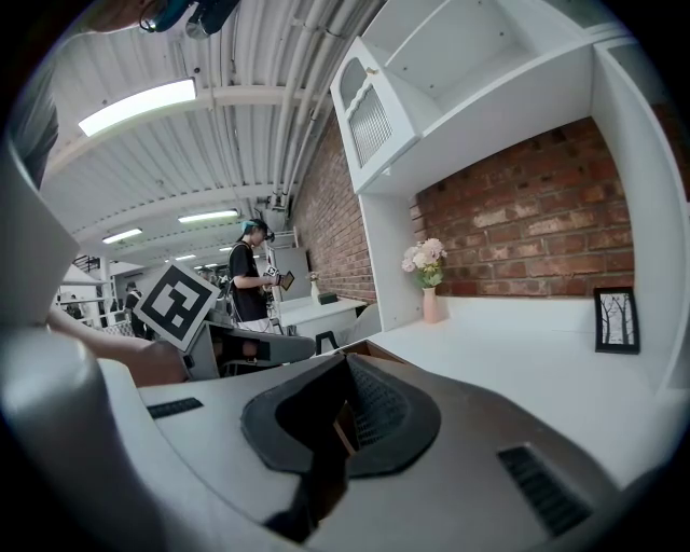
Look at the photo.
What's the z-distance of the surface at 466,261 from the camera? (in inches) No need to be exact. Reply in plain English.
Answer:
The estimated depth of the surface at 466,261 from the camera is 21 in.
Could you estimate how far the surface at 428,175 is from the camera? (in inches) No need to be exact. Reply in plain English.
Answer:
The depth of the surface at 428,175 is 18 in.
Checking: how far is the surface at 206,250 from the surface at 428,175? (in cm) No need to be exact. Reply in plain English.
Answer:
The vector from the surface at 206,250 to the surface at 428,175 has a length of 521 cm.
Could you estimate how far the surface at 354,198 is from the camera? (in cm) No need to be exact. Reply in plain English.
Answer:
The surface at 354,198 sits 115 cm from the camera.
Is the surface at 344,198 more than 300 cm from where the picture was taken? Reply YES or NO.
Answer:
NO
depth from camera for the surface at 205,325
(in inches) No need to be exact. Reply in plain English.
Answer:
Seen from the camera, the surface at 205,325 lies at a depth of 4 in.
